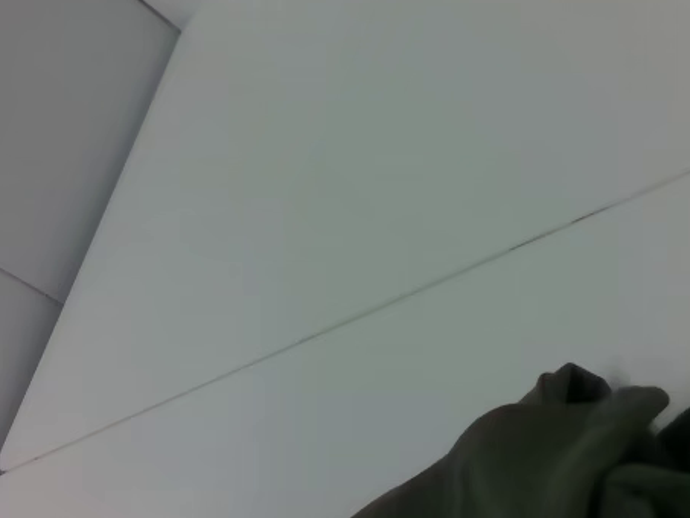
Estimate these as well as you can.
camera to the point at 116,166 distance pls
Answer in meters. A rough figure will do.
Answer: 1.01 meters.
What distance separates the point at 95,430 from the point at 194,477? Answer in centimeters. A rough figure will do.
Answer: 18 centimeters.
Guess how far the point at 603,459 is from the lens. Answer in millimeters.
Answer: 230 millimeters.
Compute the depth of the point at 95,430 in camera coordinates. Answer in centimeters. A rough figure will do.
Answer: 66 centimeters.
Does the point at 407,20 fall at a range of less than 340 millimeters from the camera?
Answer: No.
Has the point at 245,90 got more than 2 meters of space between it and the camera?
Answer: No.
